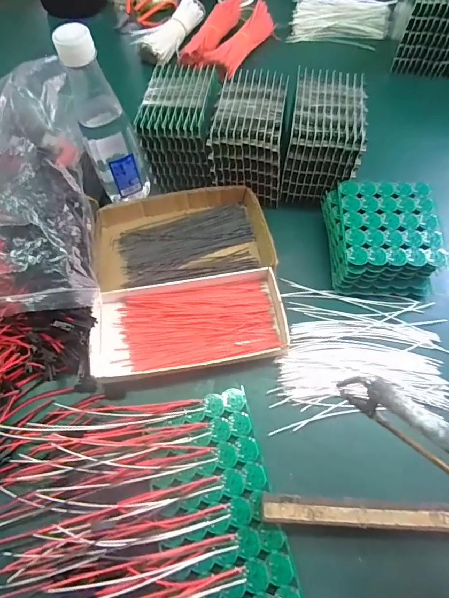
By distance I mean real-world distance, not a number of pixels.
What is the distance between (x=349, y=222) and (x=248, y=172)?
0.128 metres

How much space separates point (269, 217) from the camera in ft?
1.540

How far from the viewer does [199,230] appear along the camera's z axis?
0.449 meters

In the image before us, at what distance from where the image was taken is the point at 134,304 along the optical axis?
1.365 ft

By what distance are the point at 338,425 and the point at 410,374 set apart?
8.3 centimetres

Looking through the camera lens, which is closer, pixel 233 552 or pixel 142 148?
pixel 233 552

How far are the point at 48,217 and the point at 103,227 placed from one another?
0.094m

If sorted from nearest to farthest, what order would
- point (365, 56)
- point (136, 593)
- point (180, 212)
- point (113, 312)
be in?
point (136, 593), point (113, 312), point (180, 212), point (365, 56)

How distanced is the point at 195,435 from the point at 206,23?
617mm

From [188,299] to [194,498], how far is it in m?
0.188

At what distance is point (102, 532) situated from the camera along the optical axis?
30.3 centimetres

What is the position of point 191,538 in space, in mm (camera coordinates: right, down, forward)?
(-26, 188, 310)

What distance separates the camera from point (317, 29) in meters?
0.622

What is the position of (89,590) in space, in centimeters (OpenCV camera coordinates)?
(-9.9, 21.4, 29.0)

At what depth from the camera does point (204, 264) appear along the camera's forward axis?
436 mm

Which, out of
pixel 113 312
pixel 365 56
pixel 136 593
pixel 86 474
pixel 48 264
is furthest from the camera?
pixel 365 56

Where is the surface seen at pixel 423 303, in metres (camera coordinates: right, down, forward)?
(0.202, 0.005, 0.402)

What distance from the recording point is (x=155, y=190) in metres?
0.491

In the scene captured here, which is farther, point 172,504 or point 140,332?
point 140,332

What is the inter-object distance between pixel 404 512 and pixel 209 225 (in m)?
0.328

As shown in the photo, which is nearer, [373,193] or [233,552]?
[233,552]

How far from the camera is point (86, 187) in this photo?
18.48 inches

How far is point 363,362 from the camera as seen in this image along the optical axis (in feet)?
1.217
